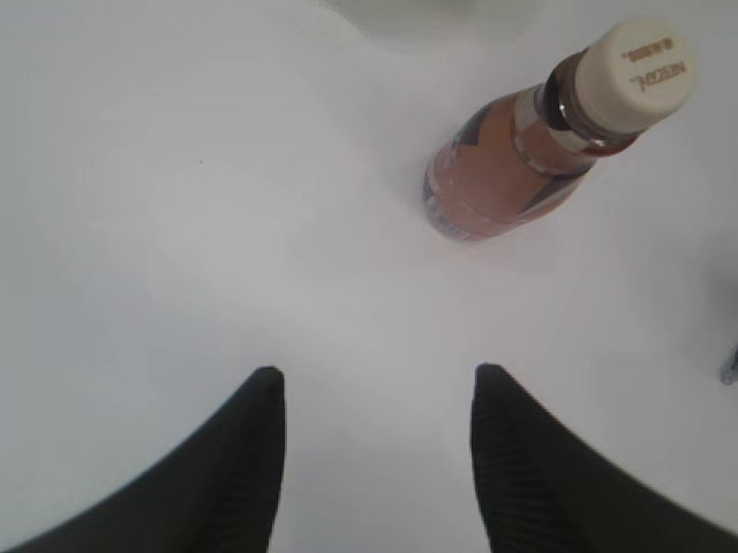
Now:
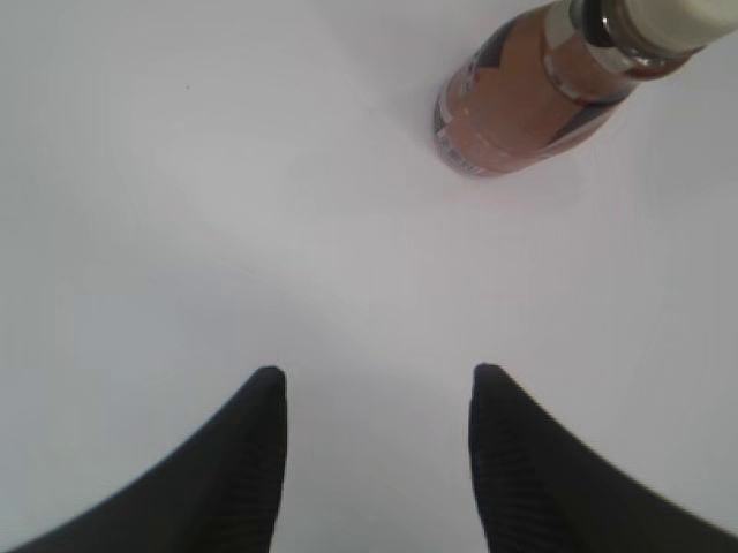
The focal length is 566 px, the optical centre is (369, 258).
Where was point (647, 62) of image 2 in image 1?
[600, 142]
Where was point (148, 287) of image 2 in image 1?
[160, 345]
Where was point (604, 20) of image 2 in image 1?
[561, 107]
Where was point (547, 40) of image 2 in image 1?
[516, 124]
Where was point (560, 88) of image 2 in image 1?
[529, 163]
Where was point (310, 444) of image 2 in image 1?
[311, 496]
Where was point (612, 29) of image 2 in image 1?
[568, 115]
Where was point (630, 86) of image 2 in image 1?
[589, 162]
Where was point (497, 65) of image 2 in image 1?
[476, 143]
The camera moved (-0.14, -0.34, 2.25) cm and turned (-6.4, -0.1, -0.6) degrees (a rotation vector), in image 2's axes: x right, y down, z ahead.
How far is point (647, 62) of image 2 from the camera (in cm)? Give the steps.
Match in image 1: (600, 142)
Lens distortion: small
Corrected for the turn = (600, 142) rotated by (6.4, 0.1, 0.6) degrees = (610, 77)
Shift in x = 610 - 647 = -37 px
Pixels from centre = 610 - 369 = 241 px
Depth = (focal length · move right - pixels from centre · move ahead) / shift = (566 · (-0.14) - 241 · 2.25) / (-37) = (-79.24 - 542.25) / (-37) = -621.49 / (-37) = 16.8 cm
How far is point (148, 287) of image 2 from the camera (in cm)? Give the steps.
Match in image 1: (160, 345)
Lens distortion: small
Corrected for the turn = (160, 345) rotated by (6.4, 0.1, 0.6) degrees = (163, 279)
Shift in x = 163 - 148 = 15 px
Pixels from centre = 163 - 369 = -206 px
Depth = (focal length · move right - pixels from centre · move ahead) / shift = (566 · (-0.14) - (-206) · 2.25) / 15 = (-79.24 - (-463.5)) / 15 = 384.26 / 15 = 25.6 cm
